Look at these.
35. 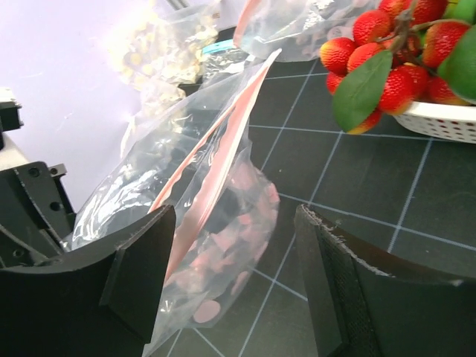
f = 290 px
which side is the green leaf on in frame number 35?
Right.
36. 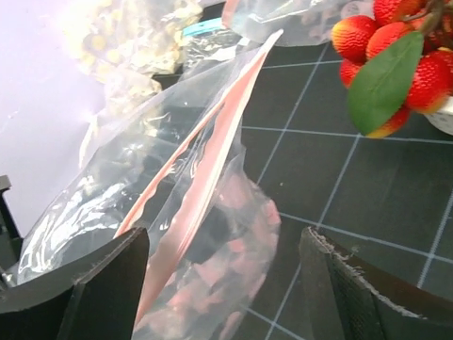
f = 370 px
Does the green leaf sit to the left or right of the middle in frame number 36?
Right.
